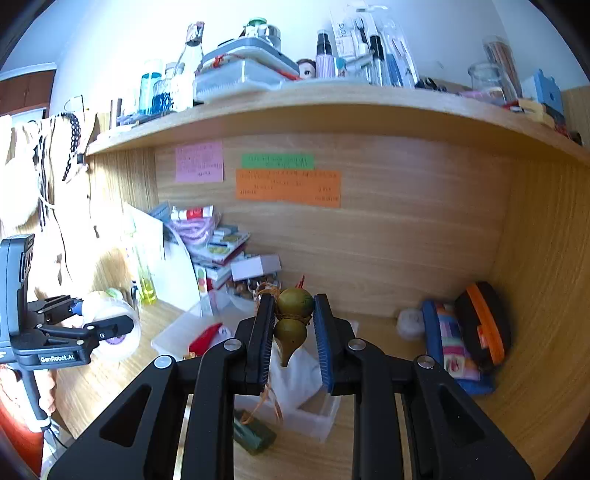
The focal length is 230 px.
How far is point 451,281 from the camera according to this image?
13.56 inches

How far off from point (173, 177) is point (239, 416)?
511 millimetres

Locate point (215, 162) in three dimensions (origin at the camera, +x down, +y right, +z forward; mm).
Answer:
(-170, -158, 430)

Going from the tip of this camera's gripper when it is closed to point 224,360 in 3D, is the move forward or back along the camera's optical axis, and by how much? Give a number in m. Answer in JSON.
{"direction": "back", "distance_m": 0.062}

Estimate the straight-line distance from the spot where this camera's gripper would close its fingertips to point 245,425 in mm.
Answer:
183

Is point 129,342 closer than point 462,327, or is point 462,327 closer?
point 129,342

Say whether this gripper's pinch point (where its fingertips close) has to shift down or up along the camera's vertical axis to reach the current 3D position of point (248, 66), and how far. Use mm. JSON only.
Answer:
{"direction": "up", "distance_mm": 166}

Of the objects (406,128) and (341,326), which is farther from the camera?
(406,128)

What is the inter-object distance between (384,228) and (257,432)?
355 millimetres

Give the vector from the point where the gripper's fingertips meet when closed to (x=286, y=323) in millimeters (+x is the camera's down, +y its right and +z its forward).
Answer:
(4, -4, -18)

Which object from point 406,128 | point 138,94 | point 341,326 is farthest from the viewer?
point 138,94

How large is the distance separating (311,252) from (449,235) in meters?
0.26

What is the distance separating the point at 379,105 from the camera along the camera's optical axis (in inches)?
5.20

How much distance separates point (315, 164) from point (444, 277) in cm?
31.3

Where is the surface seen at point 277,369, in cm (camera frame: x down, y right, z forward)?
(15.7, -1.8, 25.6)

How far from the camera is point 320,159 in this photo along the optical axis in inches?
14.20

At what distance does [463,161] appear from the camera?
27.2 cm

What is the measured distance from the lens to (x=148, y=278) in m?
0.43

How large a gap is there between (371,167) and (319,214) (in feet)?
0.41

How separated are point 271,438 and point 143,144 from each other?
0.51m

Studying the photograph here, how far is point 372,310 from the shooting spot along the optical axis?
42.5 cm

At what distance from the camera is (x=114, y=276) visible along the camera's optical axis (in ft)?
1.37

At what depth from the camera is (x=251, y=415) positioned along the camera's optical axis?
0.20 m

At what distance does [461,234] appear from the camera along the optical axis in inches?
12.29

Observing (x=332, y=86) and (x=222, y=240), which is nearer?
(x=332, y=86)

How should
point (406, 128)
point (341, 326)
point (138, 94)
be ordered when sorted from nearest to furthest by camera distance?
point (341, 326) < point (406, 128) < point (138, 94)

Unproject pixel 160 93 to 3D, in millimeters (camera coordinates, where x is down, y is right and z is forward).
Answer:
(-223, -192, 237)
